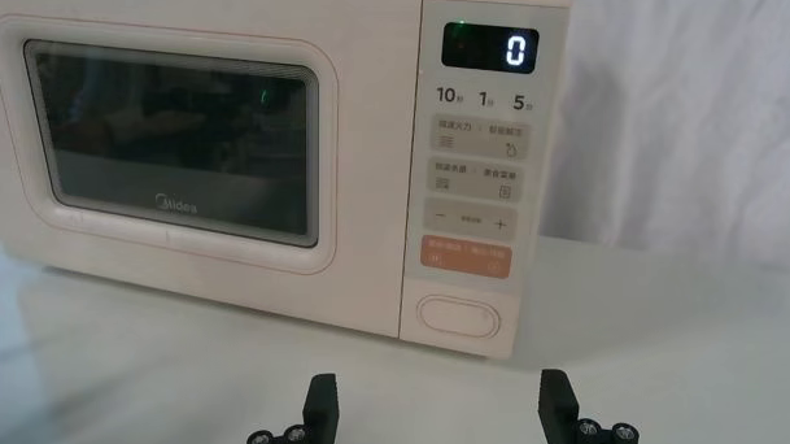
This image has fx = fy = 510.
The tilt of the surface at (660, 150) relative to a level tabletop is 89 degrees.
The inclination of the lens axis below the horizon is 24 degrees.
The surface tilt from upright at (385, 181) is 1 degree.
